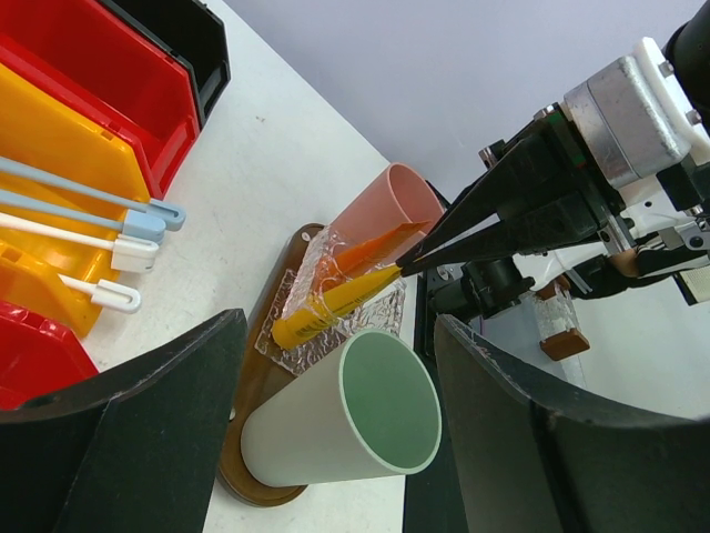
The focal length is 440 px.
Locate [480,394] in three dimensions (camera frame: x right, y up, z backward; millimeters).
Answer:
(28, -27, -94)

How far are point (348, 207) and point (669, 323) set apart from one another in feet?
8.606

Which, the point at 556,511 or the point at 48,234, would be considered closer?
the point at 556,511

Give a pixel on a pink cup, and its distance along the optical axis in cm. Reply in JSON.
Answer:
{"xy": [383, 204], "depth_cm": 39.3}

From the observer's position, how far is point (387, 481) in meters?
0.438

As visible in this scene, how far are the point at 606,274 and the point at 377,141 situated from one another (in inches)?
44.21

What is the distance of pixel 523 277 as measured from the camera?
546 mm

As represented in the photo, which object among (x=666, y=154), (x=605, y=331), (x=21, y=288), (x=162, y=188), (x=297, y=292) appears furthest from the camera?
(x=605, y=331)

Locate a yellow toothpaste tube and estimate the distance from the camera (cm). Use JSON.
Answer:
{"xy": [334, 305], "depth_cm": 33.1}

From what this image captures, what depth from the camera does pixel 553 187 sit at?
21.5 cm

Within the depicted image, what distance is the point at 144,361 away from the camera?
0.317 feet

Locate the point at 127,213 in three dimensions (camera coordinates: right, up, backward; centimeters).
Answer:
(-15.5, 4.0, -29.7)

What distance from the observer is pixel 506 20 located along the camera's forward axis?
656 mm

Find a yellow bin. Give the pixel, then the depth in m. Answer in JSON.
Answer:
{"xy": [44, 146], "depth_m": 0.296}

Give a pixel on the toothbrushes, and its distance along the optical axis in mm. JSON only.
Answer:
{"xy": [90, 217], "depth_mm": 296}

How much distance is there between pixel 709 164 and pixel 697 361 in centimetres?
266.6

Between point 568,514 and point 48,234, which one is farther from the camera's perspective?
point 48,234

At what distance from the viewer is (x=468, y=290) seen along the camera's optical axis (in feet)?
1.984

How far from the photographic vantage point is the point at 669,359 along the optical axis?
2.265 metres

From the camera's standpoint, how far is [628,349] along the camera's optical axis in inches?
94.74

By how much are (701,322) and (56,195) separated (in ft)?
9.379
